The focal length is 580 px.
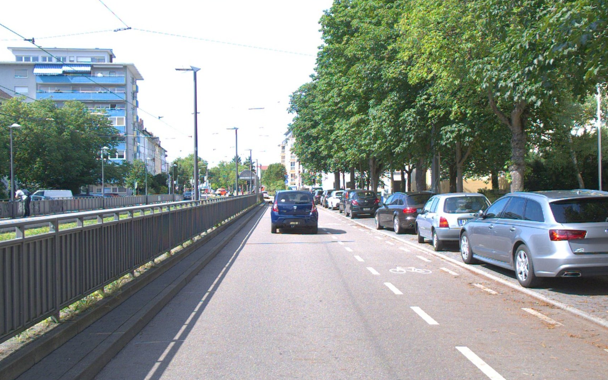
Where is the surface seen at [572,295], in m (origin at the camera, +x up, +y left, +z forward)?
(-1.46, -3.90, 8.43)

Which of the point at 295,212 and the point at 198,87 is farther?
the point at 295,212

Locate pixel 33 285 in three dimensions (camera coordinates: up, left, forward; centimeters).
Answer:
(-78, 231, 490)

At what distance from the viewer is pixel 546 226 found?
8.84 meters

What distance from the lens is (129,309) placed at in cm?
681

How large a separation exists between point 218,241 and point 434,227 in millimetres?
5870

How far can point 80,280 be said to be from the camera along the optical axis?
6096 mm

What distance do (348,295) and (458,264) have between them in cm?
467

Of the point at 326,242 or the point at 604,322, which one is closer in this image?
the point at 604,322

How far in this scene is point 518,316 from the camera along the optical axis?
7145 millimetres

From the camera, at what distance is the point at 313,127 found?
2414 inches

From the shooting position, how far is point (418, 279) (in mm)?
10151

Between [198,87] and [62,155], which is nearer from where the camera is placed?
[198,87]

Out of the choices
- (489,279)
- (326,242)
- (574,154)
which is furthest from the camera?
(574,154)

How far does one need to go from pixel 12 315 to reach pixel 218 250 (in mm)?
9610

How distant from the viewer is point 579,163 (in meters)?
41.8

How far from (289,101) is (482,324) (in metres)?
57.0

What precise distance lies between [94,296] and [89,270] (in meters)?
0.44

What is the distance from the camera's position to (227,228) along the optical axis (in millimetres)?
21418

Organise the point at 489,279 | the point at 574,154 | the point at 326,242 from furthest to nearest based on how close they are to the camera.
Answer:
1. the point at 574,154
2. the point at 326,242
3. the point at 489,279

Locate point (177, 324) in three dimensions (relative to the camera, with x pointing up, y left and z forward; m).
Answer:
(-1.45, 1.44, 6.52)

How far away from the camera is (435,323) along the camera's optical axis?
6.65 meters

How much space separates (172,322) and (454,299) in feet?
13.3
